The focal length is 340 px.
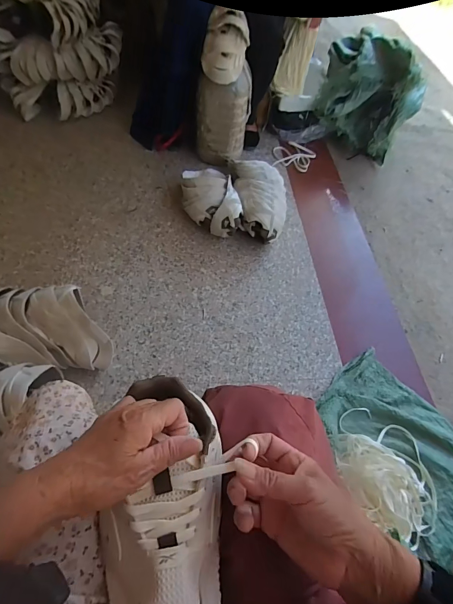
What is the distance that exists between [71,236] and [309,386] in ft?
2.78

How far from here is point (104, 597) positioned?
0.997 feet

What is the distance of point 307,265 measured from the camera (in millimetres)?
1120

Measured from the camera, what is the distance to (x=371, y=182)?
151.4cm

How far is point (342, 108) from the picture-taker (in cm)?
143.1

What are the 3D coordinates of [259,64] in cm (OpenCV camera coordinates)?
(11.5, -83.8, 121.0)

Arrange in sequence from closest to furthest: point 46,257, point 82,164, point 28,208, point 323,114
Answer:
point 46,257 → point 28,208 → point 82,164 → point 323,114

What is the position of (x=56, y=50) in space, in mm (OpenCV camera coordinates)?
(-651, -961, 1311)

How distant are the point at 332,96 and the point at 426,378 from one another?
122.7 cm

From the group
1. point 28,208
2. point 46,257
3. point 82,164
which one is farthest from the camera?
point 82,164

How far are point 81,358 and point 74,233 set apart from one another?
488 mm

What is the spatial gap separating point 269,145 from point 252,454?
147.0cm

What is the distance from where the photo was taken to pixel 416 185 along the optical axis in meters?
1.62

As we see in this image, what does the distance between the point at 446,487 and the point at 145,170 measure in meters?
1.35

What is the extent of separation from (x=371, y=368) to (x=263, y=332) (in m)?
0.30

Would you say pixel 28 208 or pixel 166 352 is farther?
pixel 28 208

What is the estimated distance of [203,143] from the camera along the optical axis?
1331 mm

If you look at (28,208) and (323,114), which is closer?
(28,208)

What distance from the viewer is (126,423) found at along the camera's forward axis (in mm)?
283

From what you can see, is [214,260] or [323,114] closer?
[214,260]

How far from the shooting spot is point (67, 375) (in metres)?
0.82

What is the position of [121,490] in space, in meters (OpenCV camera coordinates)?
(-0.079, 0.143, 0.260)

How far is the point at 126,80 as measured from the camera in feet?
5.12
